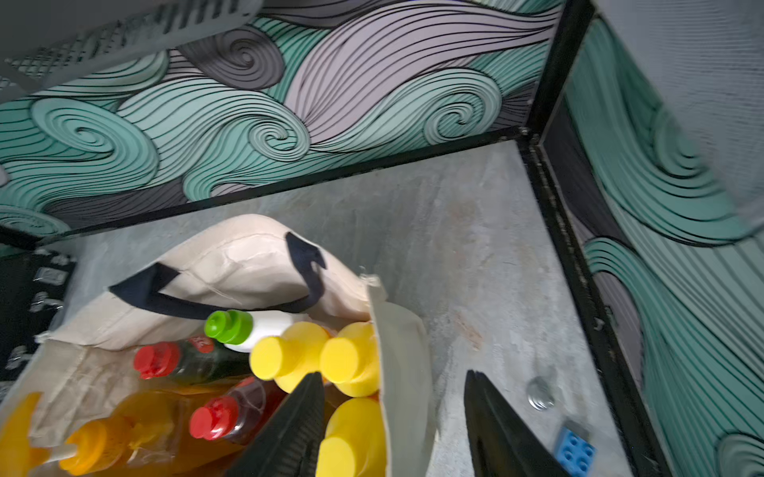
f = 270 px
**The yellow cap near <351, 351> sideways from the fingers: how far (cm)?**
2.7 to the left

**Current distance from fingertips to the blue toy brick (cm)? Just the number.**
35.5

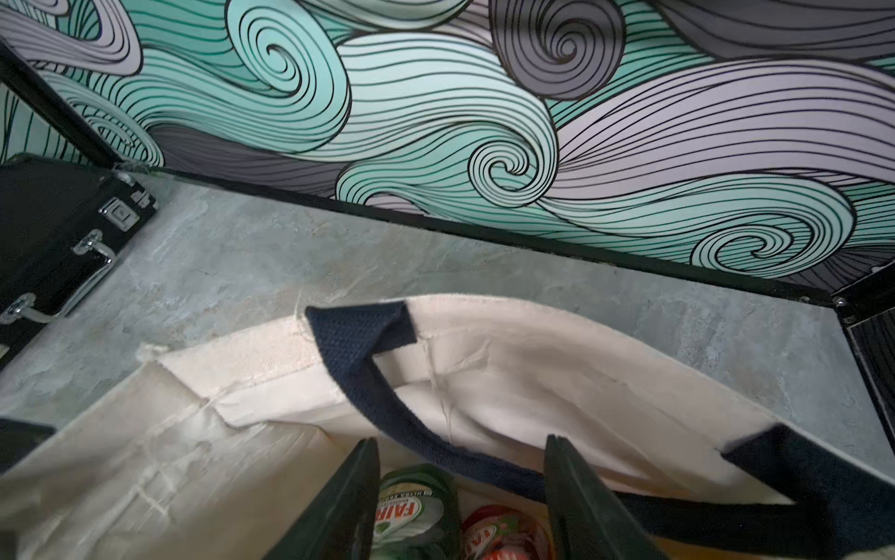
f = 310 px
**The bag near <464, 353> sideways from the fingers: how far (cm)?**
0.3 to the right

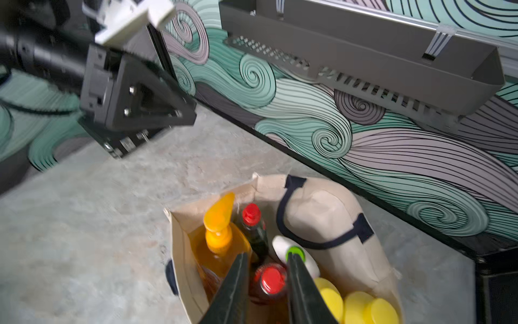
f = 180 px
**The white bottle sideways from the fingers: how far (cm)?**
2.9 to the right

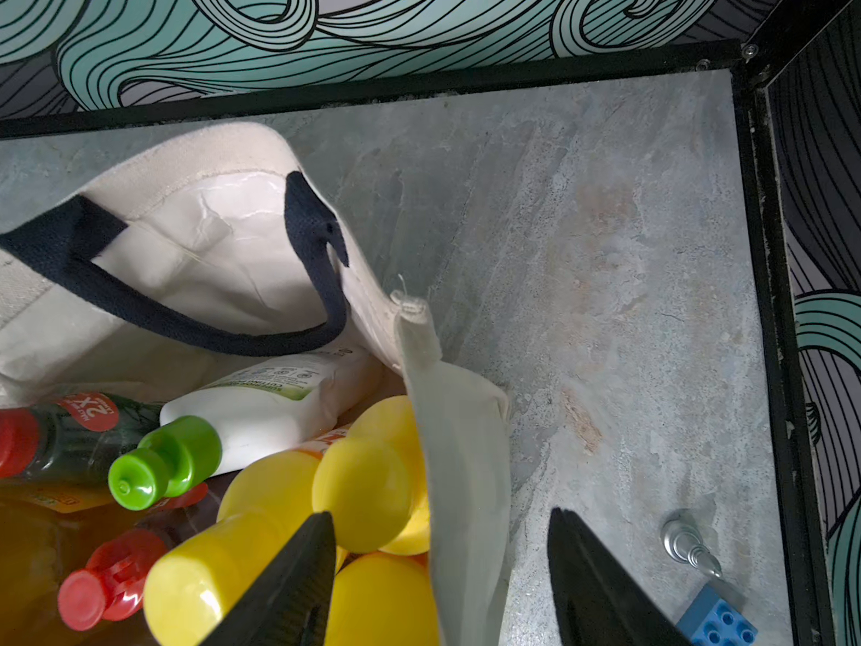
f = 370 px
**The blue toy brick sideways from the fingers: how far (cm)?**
20.7 to the right

